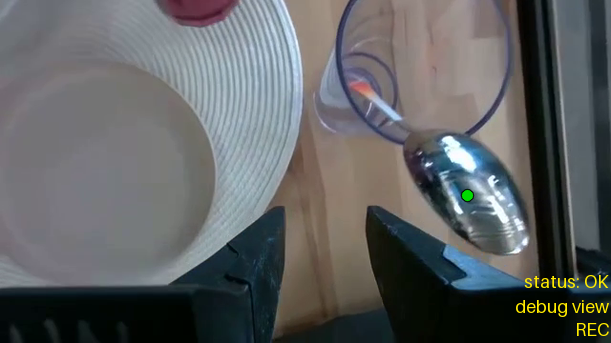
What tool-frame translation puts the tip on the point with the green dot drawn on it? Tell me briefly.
51 mm right, 6 mm up and 12 mm forward, gripper frame.
